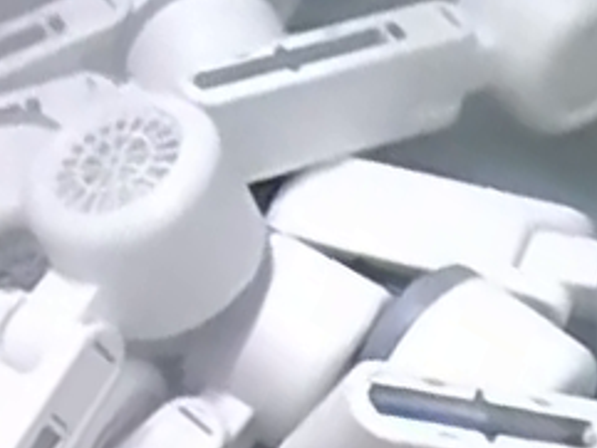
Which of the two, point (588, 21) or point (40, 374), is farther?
point (588, 21)

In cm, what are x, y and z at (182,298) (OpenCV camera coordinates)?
(-3.1, 2.0, 40.9)

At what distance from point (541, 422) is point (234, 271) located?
9.3 cm

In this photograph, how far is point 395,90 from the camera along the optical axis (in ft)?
1.65

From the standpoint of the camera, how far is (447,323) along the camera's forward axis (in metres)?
0.43

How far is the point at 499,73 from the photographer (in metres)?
0.51

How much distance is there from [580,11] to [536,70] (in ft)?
0.09

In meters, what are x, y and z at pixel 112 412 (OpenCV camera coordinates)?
(-0.052, 0.053, 0.427)

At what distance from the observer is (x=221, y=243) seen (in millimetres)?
410

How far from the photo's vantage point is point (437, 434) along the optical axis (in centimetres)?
35.7

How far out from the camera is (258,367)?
43.9cm

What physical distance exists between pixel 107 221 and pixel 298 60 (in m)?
0.12

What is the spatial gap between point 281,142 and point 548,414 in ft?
0.47

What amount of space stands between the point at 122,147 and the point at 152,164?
12 millimetres

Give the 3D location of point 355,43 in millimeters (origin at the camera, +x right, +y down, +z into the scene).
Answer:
(18, -57, 492)

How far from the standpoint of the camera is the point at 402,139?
1.702ft

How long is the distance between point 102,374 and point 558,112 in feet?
0.63

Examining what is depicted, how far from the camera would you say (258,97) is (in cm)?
47.0

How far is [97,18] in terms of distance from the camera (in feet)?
1.75
